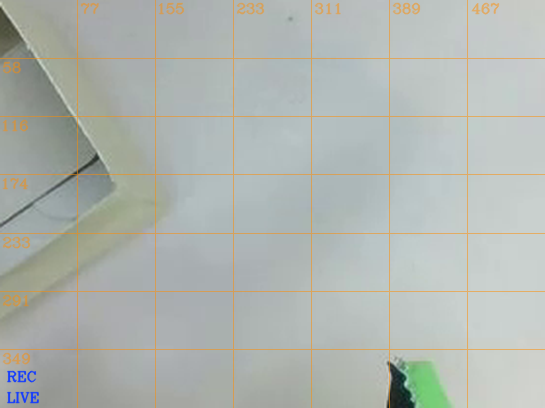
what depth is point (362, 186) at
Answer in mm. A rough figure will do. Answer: 245
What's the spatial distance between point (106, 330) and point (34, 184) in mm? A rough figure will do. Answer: 59
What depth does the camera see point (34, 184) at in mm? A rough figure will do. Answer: 246
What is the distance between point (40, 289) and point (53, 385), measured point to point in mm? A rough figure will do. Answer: 37
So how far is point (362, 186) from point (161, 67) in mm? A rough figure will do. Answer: 83
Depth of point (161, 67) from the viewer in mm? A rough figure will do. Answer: 249
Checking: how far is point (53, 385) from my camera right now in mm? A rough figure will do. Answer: 241
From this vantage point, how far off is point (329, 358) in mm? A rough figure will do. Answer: 241
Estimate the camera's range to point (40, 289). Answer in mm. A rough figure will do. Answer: 235
